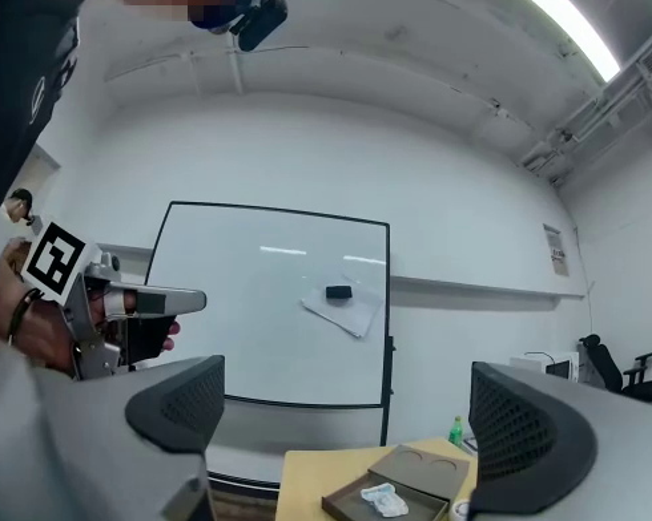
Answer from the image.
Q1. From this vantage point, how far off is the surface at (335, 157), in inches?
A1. 55.4 in.

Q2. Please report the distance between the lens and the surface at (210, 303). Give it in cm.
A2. 83.8 cm.

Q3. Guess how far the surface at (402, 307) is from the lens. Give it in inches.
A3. 48.7 in.

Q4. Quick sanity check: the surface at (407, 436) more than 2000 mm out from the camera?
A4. No.

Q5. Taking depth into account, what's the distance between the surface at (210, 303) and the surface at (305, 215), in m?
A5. 0.615 m.

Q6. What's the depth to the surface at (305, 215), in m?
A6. 1.018 m.

